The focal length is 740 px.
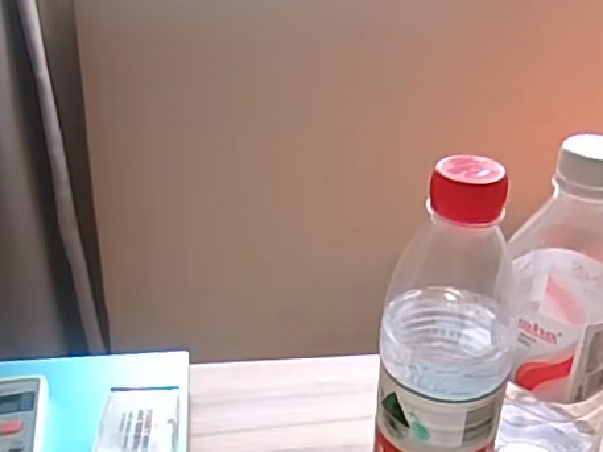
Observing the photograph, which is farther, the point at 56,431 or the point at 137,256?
the point at 137,256

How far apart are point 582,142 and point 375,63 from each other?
3.857ft

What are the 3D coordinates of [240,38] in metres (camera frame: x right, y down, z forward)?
(-0.113, -0.351, 1.399)

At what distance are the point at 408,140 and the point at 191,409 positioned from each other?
111.4cm

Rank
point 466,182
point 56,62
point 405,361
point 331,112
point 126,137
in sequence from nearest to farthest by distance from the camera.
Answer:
1. point 466,182
2. point 405,361
3. point 56,62
4. point 126,137
5. point 331,112

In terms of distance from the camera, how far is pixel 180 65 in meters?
1.378

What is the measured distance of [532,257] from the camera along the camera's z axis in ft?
1.322

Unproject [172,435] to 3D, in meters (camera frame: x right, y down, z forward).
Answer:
(-0.074, 0.120, 0.422)

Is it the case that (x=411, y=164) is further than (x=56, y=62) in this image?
Yes

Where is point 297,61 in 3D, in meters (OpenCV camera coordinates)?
(-0.007, -0.318, 1.439)

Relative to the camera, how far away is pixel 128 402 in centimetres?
44.4

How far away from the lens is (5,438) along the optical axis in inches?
16.70

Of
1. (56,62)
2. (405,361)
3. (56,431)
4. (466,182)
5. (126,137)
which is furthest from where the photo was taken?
(126,137)

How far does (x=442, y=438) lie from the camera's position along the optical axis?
344mm

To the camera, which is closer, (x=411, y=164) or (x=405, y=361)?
(x=405, y=361)

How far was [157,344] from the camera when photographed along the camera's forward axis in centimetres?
142.1

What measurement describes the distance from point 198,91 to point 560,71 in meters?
0.719

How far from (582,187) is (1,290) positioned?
1016mm

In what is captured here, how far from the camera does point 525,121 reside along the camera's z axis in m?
1.521

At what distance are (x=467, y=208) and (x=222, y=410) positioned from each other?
265 millimetres

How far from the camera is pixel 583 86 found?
4.887 feet

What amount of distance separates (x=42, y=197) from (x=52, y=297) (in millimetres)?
176

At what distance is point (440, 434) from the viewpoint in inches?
13.53
